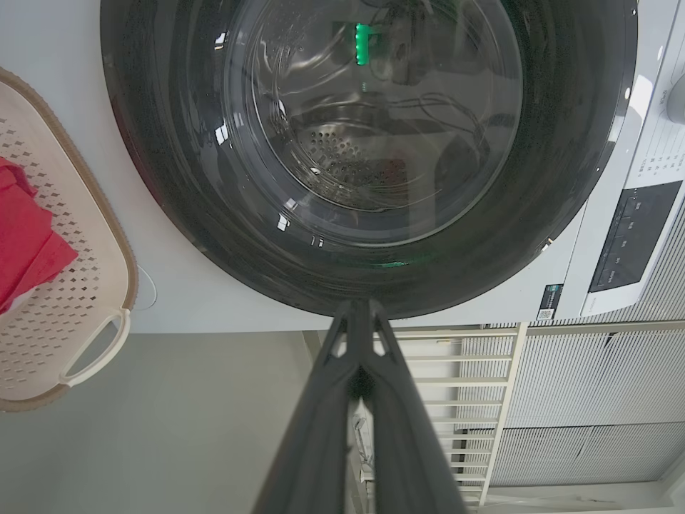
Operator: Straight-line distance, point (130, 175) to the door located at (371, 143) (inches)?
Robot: 10.9
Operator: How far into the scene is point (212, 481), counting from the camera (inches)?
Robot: 34.9
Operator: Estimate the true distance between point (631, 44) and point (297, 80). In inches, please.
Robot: 11.8
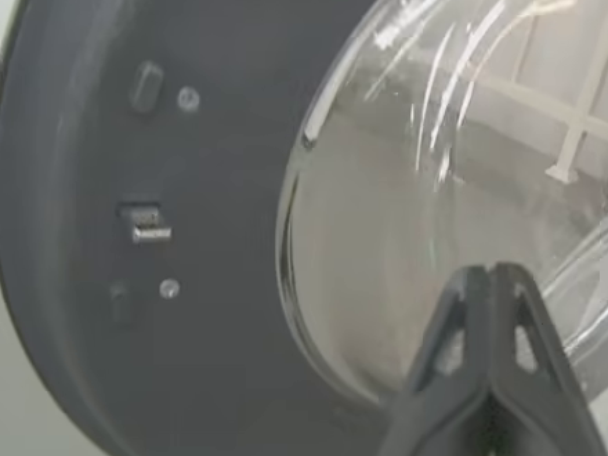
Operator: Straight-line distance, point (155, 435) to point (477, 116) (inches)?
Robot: 7.3
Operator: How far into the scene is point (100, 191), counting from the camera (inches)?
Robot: 9.7
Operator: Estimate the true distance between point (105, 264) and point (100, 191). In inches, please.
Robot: 1.1
